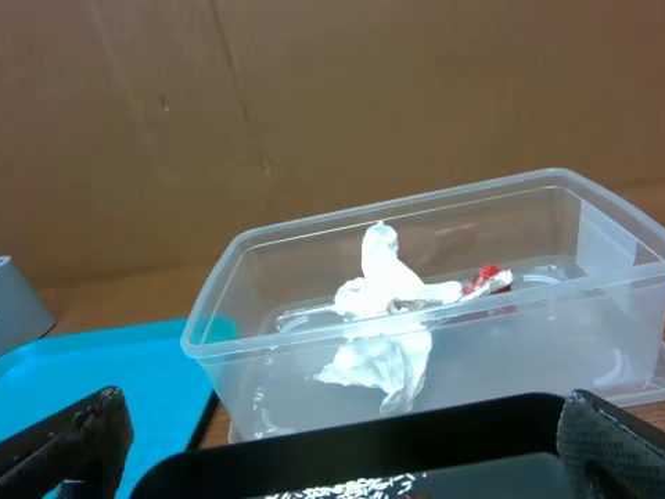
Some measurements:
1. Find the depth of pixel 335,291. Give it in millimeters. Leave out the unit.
462
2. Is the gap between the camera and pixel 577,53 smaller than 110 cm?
yes
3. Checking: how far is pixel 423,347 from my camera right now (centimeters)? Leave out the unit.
28
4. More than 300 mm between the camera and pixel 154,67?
yes
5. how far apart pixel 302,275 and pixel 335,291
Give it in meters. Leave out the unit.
0.04
